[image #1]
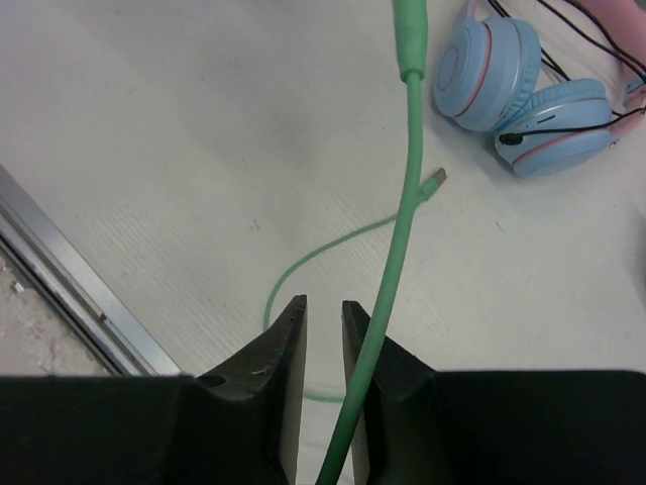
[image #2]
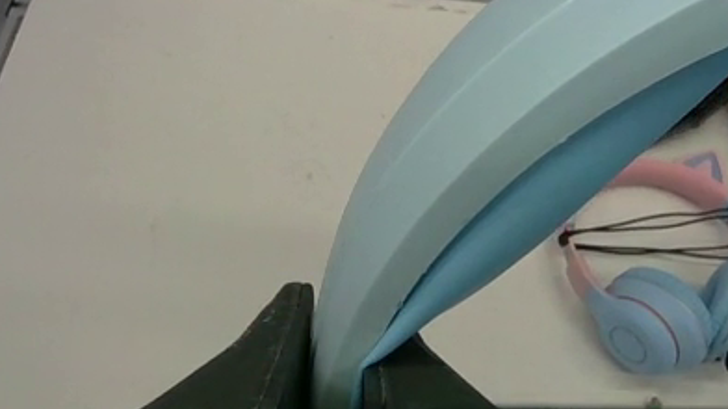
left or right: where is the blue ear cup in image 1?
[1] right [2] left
[1] right
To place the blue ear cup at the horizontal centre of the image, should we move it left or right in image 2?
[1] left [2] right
[1] left
